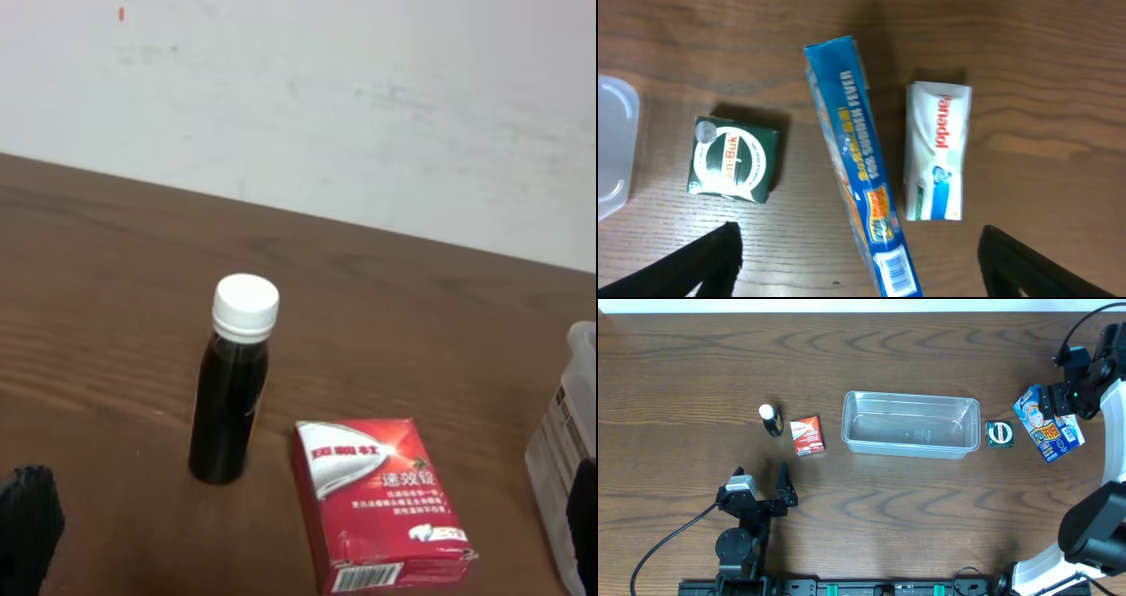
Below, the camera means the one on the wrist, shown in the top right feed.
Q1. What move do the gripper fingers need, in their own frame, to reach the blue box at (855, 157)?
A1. left 0.003m, up 0.007m, forward 0.056m

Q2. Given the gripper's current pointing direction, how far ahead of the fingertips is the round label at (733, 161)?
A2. 0.117m

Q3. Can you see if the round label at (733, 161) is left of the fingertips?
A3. yes

